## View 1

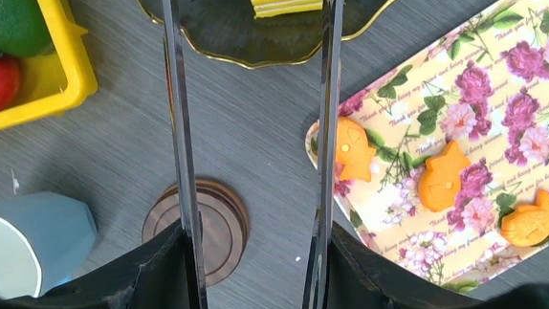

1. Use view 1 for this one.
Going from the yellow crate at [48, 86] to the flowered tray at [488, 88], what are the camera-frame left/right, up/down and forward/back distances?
Right: 39.1 centimetres / down: 0.3 centimetres / back: 0.4 centimetres.
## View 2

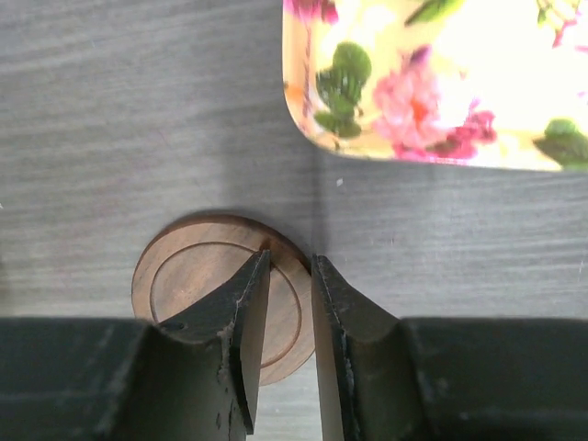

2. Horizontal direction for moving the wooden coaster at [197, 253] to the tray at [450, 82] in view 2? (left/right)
Right.
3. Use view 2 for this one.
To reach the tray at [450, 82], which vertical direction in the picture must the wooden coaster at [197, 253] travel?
Up.
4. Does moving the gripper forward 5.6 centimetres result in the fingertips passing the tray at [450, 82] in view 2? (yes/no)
Yes.
